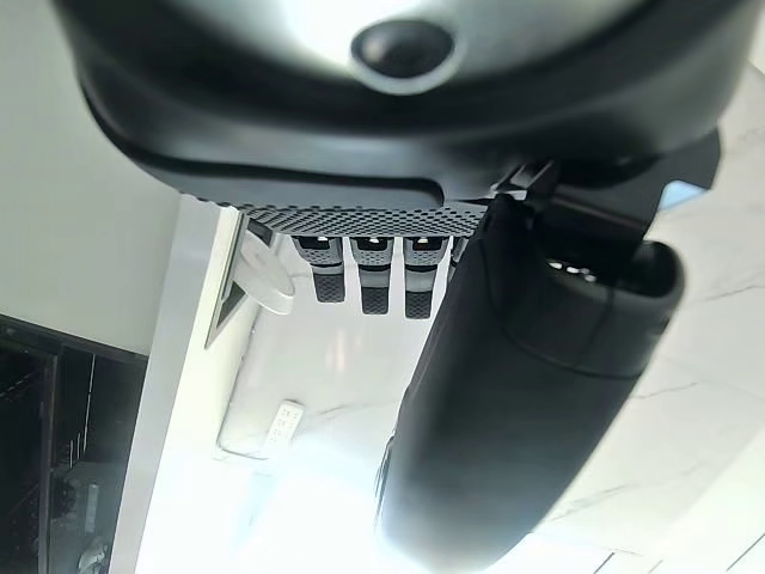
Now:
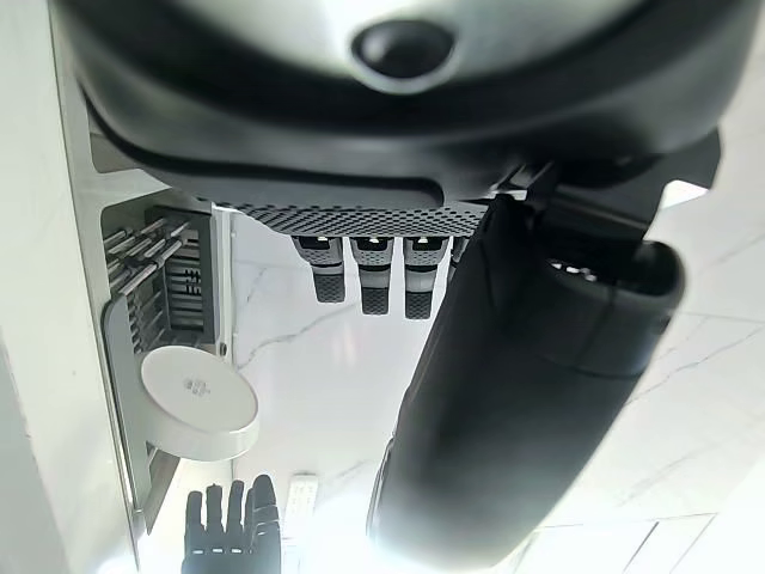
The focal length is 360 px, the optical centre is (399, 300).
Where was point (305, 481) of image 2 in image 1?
[293, 407]
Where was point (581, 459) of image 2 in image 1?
on the gripper
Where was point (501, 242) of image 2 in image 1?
on the gripper
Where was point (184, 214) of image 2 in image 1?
hidden
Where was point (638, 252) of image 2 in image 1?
on the gripper
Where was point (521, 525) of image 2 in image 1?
on the gripper
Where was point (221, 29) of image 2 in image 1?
on the gripper
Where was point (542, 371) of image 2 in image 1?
on the gripper
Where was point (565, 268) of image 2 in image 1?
on the gripper
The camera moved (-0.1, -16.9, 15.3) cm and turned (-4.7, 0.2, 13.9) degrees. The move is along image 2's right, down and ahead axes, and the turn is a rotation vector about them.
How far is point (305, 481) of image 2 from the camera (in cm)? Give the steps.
In image 1: (293, 407)
Lens distortion: small
Without the rotation = (293, 407) rotated by (4.7, -0.2, -13.9) degrees = (319, 398)
Shift in y = 398 - 481 = -83 px
Pixels from centre = 398 - 300 = 98 px
Depth = (focal length · move down - pixels from centre · move ahead) / shift = (360 · (-16.9) - 98 · 15.3) / (-83) = (-6084 - 1499.4) / (-83) = -7583.4 / (-83) = 91.4 cm
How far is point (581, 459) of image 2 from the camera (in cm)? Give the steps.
In image 1: it moves with the camera, so can't triangulate
Estimated depth ≈ 7.0 cm
